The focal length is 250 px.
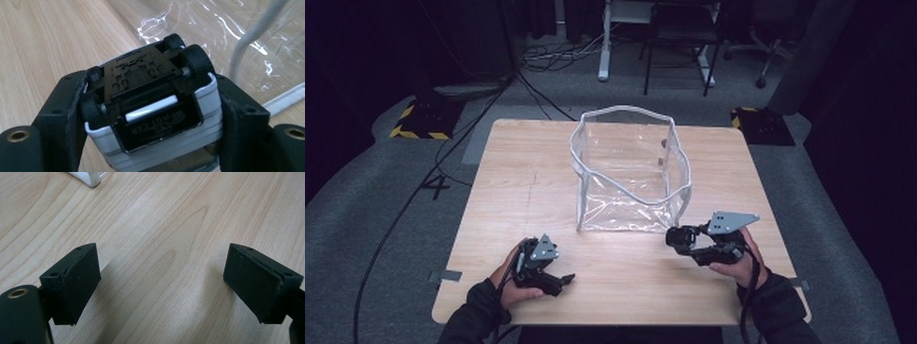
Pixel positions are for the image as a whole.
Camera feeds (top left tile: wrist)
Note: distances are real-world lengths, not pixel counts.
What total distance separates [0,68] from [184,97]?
187mm

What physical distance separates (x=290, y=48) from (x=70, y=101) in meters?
0.23

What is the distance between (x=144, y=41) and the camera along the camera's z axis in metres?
0.23

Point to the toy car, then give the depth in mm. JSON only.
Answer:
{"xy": [148, 106], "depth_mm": 73}

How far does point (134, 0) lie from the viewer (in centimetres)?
26.3

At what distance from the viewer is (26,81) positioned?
7.56 inches

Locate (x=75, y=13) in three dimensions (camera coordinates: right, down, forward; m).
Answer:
(-0.079, -0.075, 0.243)

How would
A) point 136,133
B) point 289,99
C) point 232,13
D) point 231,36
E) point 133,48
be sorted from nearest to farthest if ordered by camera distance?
point 136,133, point 289,99, point 133,48, point 231,36, point 232,13

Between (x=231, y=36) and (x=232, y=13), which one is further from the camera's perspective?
(x=232, y=13)

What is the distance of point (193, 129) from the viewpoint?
0.253 feet

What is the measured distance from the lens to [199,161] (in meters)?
0.09

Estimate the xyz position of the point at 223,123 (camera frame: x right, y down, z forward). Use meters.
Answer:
(0.022, 0.012, 0.082)

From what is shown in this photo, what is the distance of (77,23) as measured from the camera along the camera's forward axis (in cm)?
23.5

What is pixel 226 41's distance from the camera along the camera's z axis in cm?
24.0

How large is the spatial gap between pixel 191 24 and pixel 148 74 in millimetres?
181

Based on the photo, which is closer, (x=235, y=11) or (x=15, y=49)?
(x=15, y=49)

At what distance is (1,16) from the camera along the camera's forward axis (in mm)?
231

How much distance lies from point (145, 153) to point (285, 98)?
16.0cm
